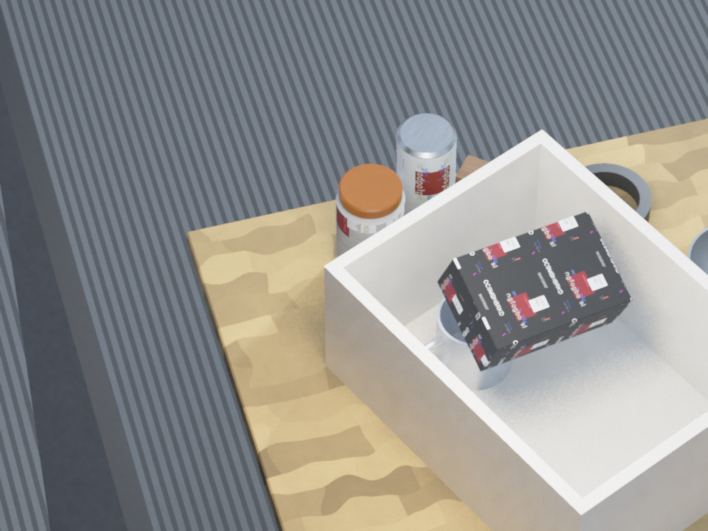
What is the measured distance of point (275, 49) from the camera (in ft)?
14.664

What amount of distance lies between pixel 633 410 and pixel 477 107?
1.277 metres

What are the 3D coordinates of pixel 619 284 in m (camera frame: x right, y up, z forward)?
(0.275, -0.019, 3.097)

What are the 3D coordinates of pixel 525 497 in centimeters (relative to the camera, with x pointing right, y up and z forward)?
(17.1, -23.1, 298.2)

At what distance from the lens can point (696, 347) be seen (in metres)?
3.153

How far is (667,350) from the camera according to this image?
320.8cm

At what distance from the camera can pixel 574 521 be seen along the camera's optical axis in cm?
291.7

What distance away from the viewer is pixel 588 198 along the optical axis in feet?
10.428

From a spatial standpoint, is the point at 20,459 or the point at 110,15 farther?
the point at 110,15

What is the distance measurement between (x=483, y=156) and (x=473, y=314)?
1290 mm

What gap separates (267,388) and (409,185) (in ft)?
0.934

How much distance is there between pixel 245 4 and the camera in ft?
14.857

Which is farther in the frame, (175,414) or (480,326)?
(175,414)

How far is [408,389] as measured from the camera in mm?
3079

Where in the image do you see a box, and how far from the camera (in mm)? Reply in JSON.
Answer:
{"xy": [534, 290], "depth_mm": 3070}

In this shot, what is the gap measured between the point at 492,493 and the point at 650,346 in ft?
0.983

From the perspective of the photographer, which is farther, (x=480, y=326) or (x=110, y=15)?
(x=110, y=15)

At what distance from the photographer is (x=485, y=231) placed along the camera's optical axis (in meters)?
3.243
